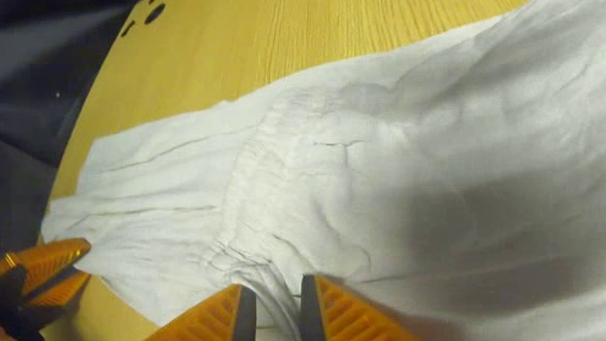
> camera to the point at (449, 254) distance pls
A: 7.1 centimeters B: 3.3 centimeters C: 33.1 centimeters D: 15.4 centimeters
D
> Of the trousers near (448, 169) and the point at (3, 32), which lies nearer to the camera?
A: the point at (3, 32) B: the trousers near (448, 169)
B
> For this image, determine the depth of the point at (486, 202).
A: 8.6 centimeters B: 15.3 centimeters C: 2.7 centimeters D: 4.9 centimeters
B
> I'd like the distance from the camera to the point at (68, 46).
A: 60.4 centimeters B: 116.4 centimeters
A
> Does the point at (61, 51) lie beyond 46 centimeters of the camera?
A: No B: Yes
B
> Is the distance from the camera to the point at (423, 297) smaller than the distance from the camera to the point at (361, 169)?
A: No B: Yes
B
> Work out how far the trousers near (448, 169) is from the point at (61, 51).
A: 353.0 centimeters B: 81.0 centimeters C: 169.1 centimeters D: 736.9 centimeters
B
